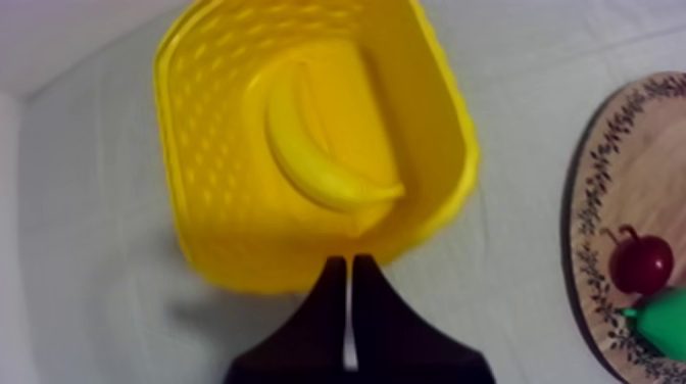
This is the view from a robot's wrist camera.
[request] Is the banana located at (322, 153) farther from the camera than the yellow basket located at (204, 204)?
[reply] yes
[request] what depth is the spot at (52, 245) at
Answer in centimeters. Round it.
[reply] Around 37 centimeters.
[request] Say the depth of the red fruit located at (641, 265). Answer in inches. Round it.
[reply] 10 inches from the camera.
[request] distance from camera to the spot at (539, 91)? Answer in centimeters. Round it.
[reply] Its depth is about 32 centimeters.
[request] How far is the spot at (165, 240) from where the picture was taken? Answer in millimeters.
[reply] That's 347 millimeters.
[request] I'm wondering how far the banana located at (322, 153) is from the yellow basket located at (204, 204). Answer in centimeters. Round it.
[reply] approx 11 centimeters
